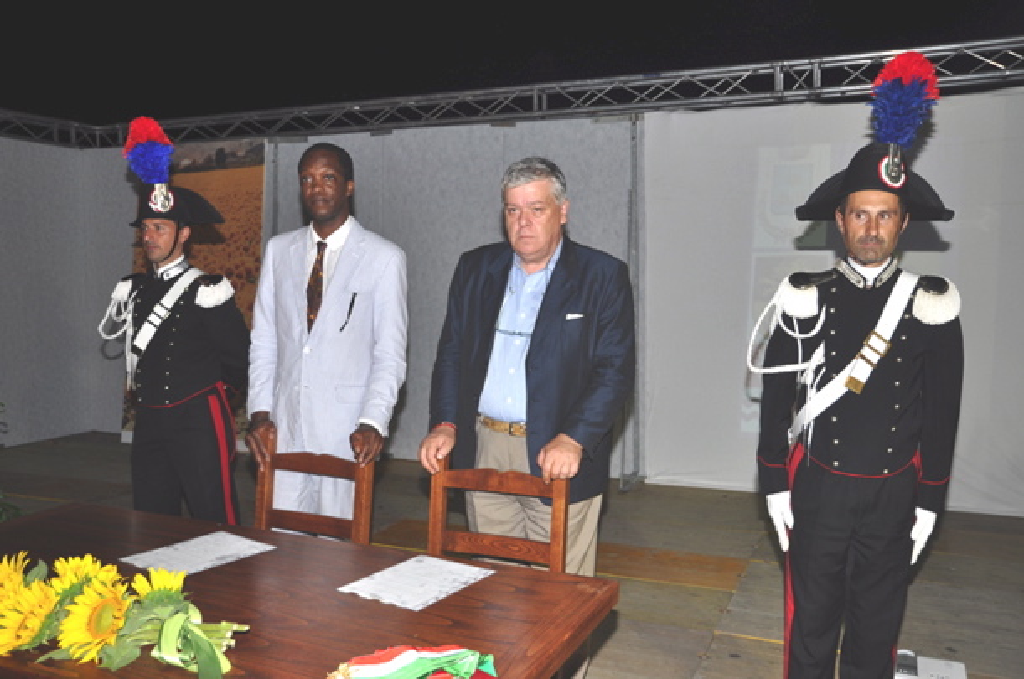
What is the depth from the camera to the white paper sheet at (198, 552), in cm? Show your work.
Edges: (121, 561), (275, 547)
Actual size parallel to the image plane: about 33.5 cm
Apparent size = sqrt((275 - 121)^2 + (561 - 547)^2) = 155 px
Focal length: about 850 px
Depth = focal length * actual size / apparent size = 850 * 33.5 / 155 = 183.7 cm
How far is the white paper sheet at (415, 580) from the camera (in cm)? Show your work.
Edges: (337, 590), (494, 571)
Actual size parallel to the image plane: about 31.2 cm
Apparent size = sqrt((494 - 337)^2 + (590 - 571)^2) = 158 px
Depth = focal length * actual size / apparent size = 850 * 31.2 / 158 = 167.8 cm
